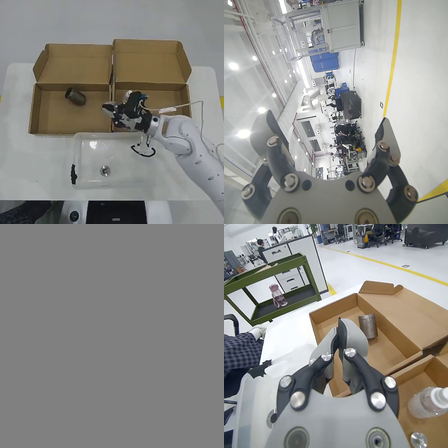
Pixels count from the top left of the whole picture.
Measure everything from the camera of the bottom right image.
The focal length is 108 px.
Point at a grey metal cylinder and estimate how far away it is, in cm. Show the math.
Pixel: (368, 326)
Edge pixels: (366, 315), (370, 340)
Size in pixels = √((370 − 366)² + (340 − 315)²) = 25 px
Real size ≈ 7.9 cm
Distance = focal length × real size / size in pixels = 108 × 7.9 / 25 = 34.1 cm
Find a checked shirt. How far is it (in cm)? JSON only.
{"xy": [227, 355], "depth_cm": 41.6}
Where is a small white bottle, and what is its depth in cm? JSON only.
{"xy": [430, 403], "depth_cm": 13.4}
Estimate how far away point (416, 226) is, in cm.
256.7
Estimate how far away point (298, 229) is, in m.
4.82
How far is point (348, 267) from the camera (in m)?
2.69
